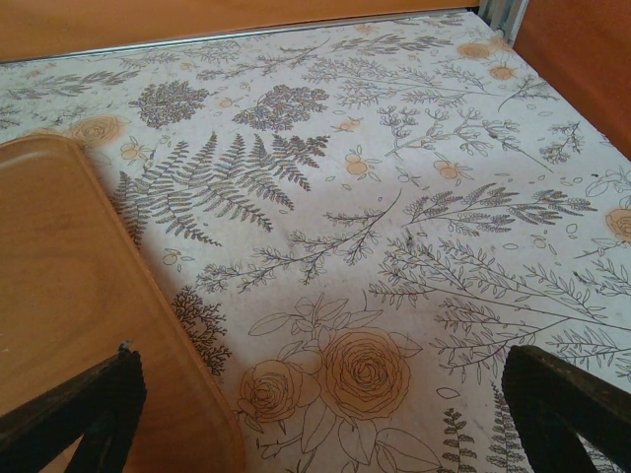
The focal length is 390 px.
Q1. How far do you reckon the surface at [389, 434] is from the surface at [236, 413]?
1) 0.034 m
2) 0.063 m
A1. 2

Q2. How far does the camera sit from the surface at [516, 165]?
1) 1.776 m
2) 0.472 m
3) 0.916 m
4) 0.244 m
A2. 4

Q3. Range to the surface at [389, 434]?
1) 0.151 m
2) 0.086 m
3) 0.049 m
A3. 1

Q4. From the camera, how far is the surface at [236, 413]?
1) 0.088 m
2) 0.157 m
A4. 2

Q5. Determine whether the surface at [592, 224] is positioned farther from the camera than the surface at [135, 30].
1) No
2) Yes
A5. 1

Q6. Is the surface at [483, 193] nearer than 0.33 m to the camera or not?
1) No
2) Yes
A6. 2

